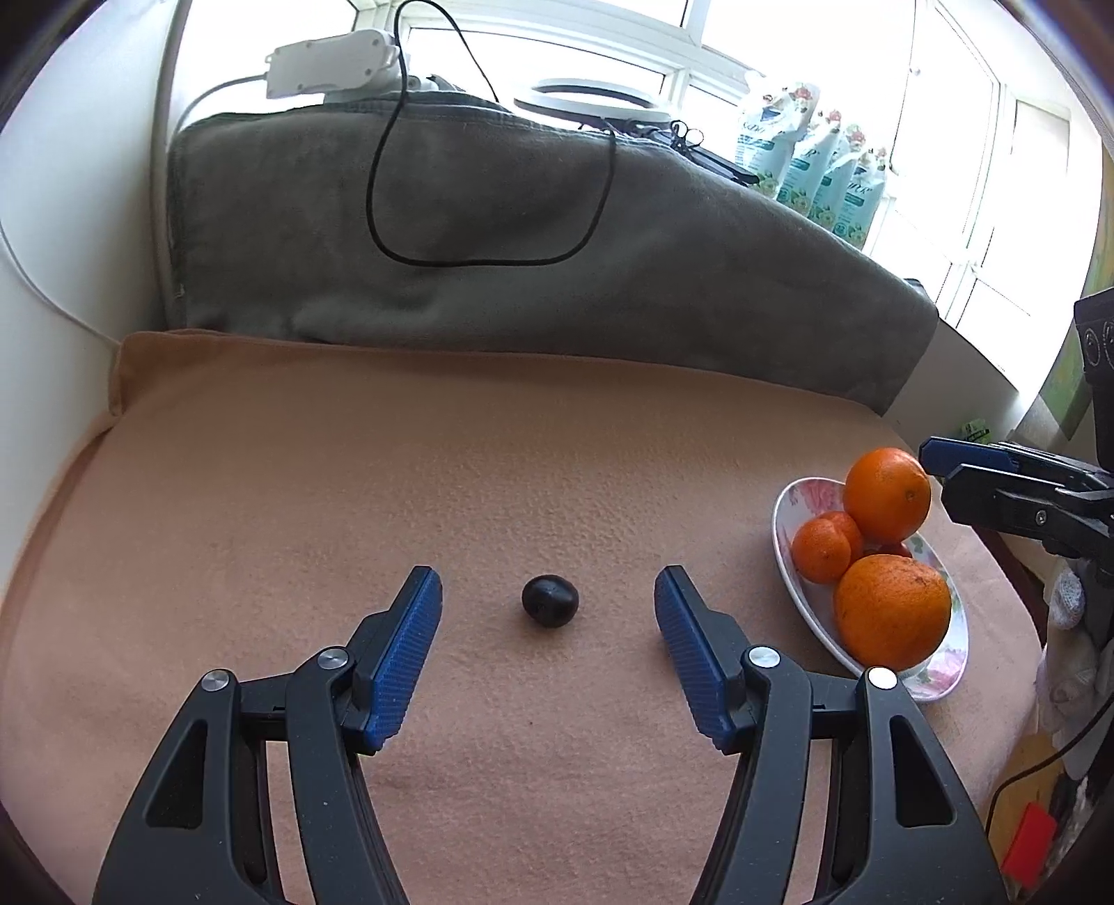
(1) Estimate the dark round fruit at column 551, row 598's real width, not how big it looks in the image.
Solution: Around 2.5 cm.
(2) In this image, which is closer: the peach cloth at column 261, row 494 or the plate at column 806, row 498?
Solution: The peach cloth.
